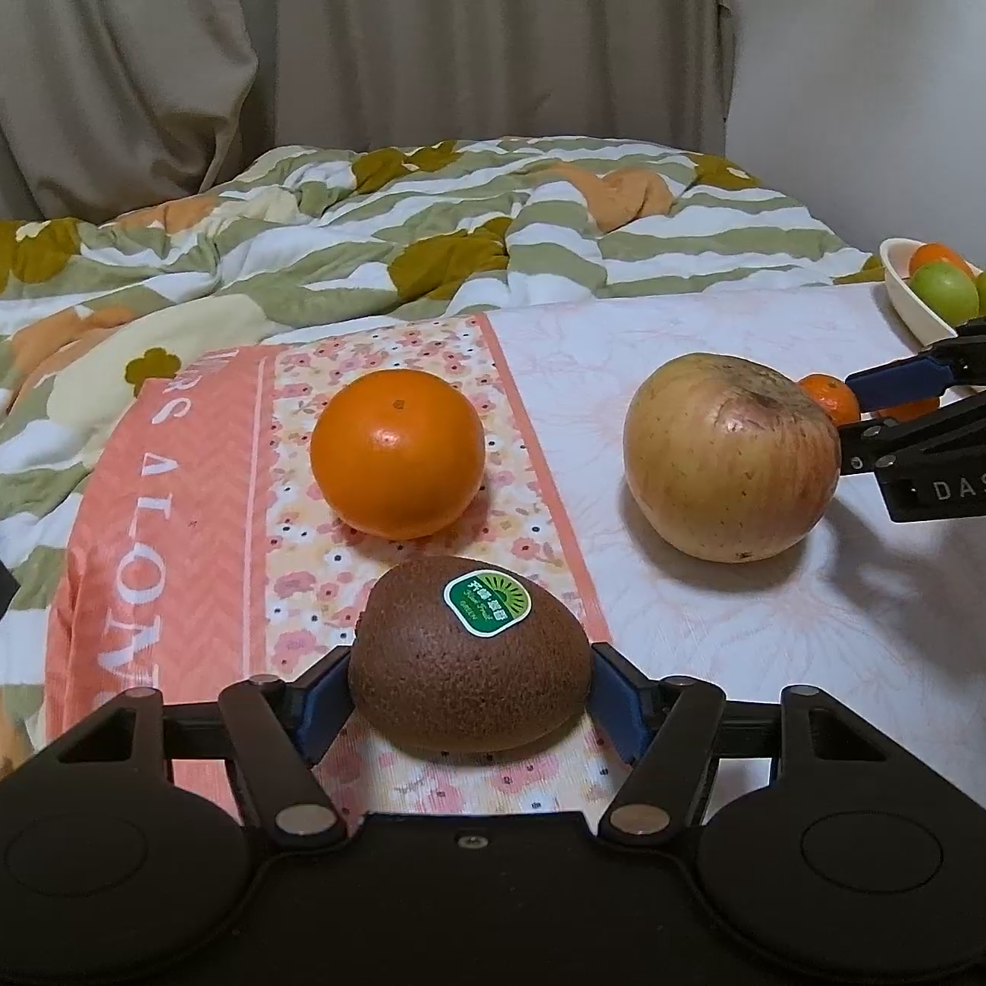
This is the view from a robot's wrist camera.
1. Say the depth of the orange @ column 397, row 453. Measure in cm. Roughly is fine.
The orange @ column 397, row 453 sits about 17 cm away.
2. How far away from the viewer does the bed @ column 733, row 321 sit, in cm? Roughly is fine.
Somewhere near 27 cm.
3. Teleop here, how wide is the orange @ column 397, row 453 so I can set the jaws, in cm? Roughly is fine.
About 6 cm, judging by the image.
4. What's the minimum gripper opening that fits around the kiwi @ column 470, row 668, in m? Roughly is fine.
0.06 m
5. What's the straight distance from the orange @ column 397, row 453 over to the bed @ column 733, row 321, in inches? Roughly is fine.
approx 8 in
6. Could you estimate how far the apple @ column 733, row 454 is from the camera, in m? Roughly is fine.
Approximately 0.14 m.
